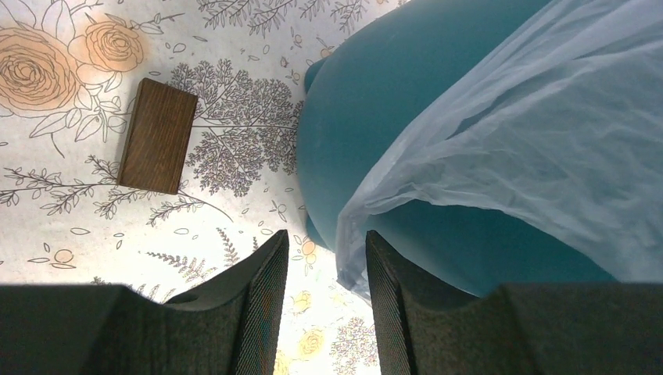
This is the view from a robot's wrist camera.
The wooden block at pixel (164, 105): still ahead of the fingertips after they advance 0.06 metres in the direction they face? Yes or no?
yes
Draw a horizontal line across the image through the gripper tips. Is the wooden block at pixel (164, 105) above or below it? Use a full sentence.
The wooden block at pixel (164, 105) appears above the gripper tips in the image.
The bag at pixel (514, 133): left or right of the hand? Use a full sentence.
For alignment with the bag at pixel (514, 133), the direction of travel is right.
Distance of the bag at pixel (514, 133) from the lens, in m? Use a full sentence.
The bag at pixel (514, 133) has a depth from the camera of 0.091 metres.
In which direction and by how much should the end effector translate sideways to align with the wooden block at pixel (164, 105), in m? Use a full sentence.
The sideways correction needed to align the end effector with the wooden block at pixel (164, 105) is 0.092 metres left.
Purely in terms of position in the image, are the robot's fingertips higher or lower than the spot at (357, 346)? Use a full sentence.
The robot's fingertips are higher in the image.
